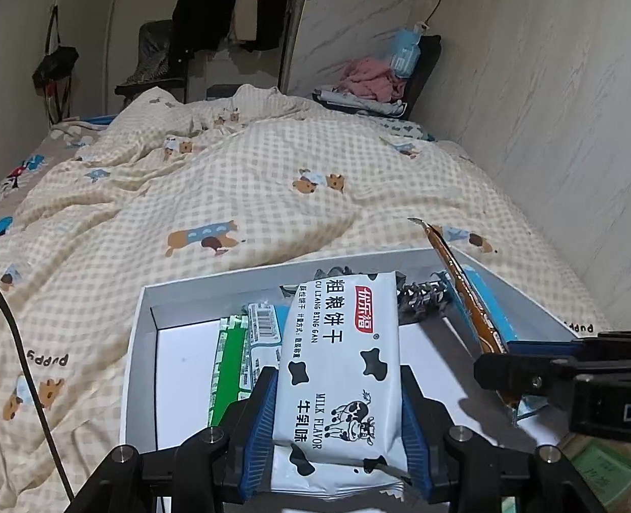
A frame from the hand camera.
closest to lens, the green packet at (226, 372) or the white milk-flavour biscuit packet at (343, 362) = The white milk-flavour biscuit packet
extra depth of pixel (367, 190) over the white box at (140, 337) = 279 mm
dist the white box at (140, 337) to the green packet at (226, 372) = 56 mm
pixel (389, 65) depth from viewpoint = 1306 mm
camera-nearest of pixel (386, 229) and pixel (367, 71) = Pixel (386, 229)
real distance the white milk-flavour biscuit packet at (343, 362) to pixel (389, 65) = 1596 mm
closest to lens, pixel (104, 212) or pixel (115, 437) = Pixel (115, 437)
